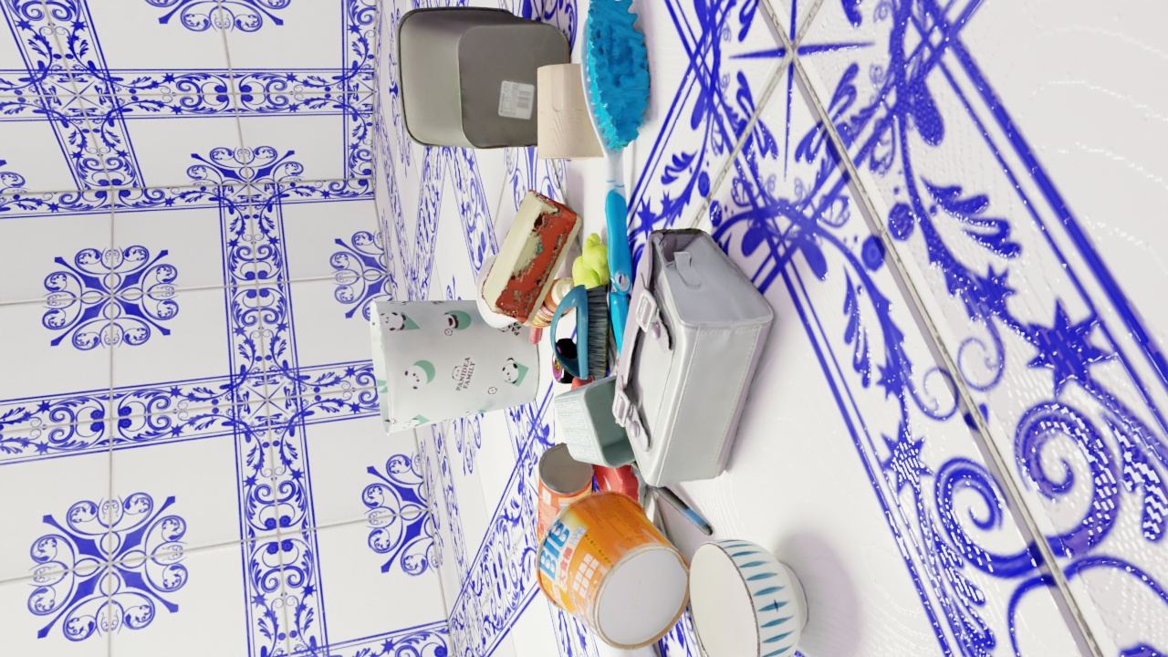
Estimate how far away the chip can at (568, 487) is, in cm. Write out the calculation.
Edges: (543, 453), (543, 538)
Physical size across the view ≈ 11.3 cm
Apparent size = 538 - 453 = 85 px
Focal length ≈ 840 px
Distance = focal length * physical size / apparent size = 840 * 11.3 / 85 = 111.7 cm
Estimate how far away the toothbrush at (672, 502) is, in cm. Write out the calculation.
Edges: (630, 469), (713, 532)
Physical size across the view ≈ 11.3 cm
Apparent size = sqrt((713 - 630)^2 + (532 - 469)^2) = 104 px
Distance = focal length * physical size / apparent size = 840 * 11.3 / 104 = 91.3 cm
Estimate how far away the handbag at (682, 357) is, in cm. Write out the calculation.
Edges: (705, 231), (651, 485)
Physical size across the view ≈ 23.8 cm
Apparent size = sqrt((705 - 651)^2 + (485 - 231)^2) = 260 px
Distance = focal length * physical size / apparent size = 840 * 23.8 / 260 = 76.9 cm
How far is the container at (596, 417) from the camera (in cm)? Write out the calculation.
Edges: (592, 381), (613, 468)
Physical size across the view ≈ 9.8 cm
Apparent size = sqrt((613 - 592)^2 + (468 - 381)^2) = 89 px
Distance = focal length * physical size / apparent size = 840 * 9.8 / 89 = 92.5 cm
